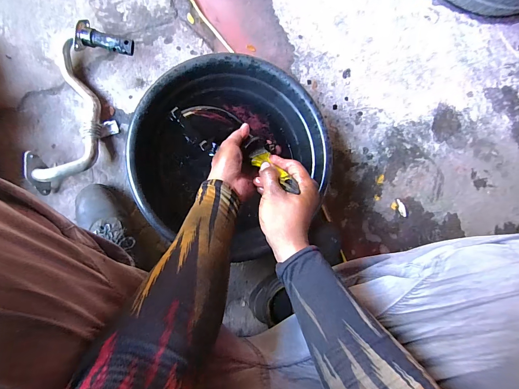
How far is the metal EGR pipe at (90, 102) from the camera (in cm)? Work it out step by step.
Opposite edges: (104, 33), (47, 195)
Actual size parallel to the image plane ≈ 36.3 cm
Size in pixels = √((104 - 47)² + (195 - 33)²) = 172 px
Focal length ≈ 280 px
Depth = focal length × actual size / size in pixels = 280 × 36.3 / 172 = 59.1 cm
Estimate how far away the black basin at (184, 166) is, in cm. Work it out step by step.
Opposite edges: (232, 54), (232, 262)
Actual size parallel to the image plane ≈ 44.7 cm
Size in pixels = 262 - 54 = 208 px
Depth = focal length × actual size / size in pixels = 280 × 44.7 / 208 = 60.2 cm
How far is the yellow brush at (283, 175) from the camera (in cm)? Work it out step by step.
Opposite edges: (250, 155), (300, 192)
Actual size parallel to the image plane ≈ 9.0 cm
Size in pixels = √((300 - 250)² + (192 - 155)²) = 62 px
Depth = focal length × actual size / size in pixels = 280 × 9.0 / 62 = 40.6 cm
